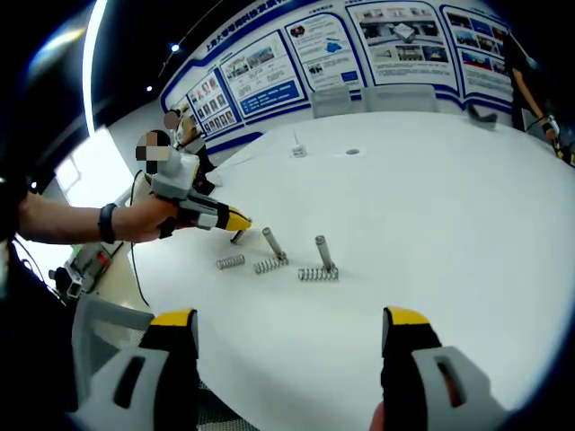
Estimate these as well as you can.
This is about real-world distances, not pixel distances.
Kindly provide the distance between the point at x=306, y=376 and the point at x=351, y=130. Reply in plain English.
The distance from the point at x=306, y=376 to the point at x=351, y=130 is 0.757 m.

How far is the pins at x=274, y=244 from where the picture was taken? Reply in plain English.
The pins at x=274, y=244 lie at roughly 0.265 m from the camera.

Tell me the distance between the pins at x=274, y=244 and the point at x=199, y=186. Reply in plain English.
Between the pins at x=274, y=244 and the point at x=199, y=186, the distance is 0.489 m.

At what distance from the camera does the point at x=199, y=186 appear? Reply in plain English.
In this image, the depth of the point at x=199, y=186 is roughly 0.614 m.

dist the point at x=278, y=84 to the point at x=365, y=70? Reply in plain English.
As the crow flies, the point at x=278, y=84 to the point at x=365, y=70 is 1.120 m.

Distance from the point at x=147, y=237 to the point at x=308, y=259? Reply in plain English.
The distance from the point at x=308, y=259 to the point at x=147, y=237 is 0.252 m.

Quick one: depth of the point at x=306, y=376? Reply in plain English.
The distance between the lens and the point at x=306, y=376 is 0.144 m.

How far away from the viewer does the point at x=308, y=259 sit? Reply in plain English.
The depth of the point at x=308, y=259 is 0.266 m.

